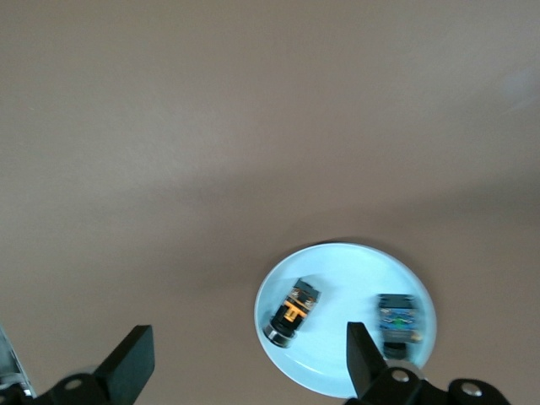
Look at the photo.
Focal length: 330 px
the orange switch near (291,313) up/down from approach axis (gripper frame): Down: 0.059 metres.
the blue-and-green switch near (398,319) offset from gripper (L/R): Right: 0.133 metres.
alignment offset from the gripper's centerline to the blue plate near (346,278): Right: 0.088 metres and down: 0.031 metres.
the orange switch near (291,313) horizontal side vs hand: Right.
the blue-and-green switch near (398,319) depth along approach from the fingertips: 0.149 metres.
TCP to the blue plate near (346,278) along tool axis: 0.180 metres.
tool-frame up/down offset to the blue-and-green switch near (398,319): Down: 0.062 metres.
